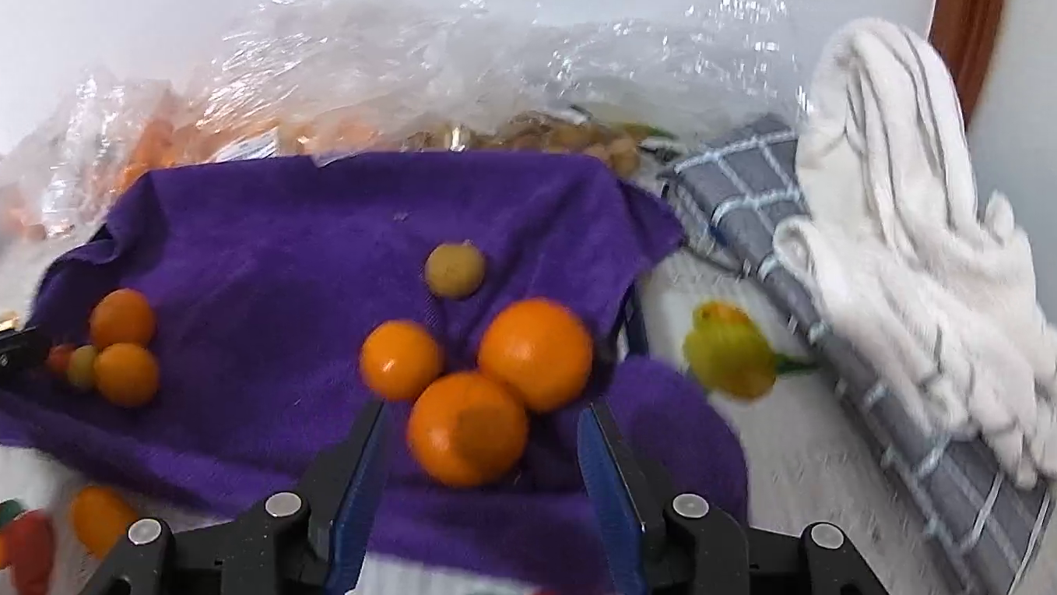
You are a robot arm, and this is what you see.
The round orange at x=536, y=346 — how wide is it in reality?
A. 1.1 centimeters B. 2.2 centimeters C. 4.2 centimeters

C.

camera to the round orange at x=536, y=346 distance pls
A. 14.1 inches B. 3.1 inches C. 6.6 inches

C.

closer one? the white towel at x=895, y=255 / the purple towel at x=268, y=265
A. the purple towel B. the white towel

B.

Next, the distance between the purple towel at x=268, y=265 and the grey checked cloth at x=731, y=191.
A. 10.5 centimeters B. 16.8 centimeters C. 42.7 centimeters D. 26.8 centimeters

D.

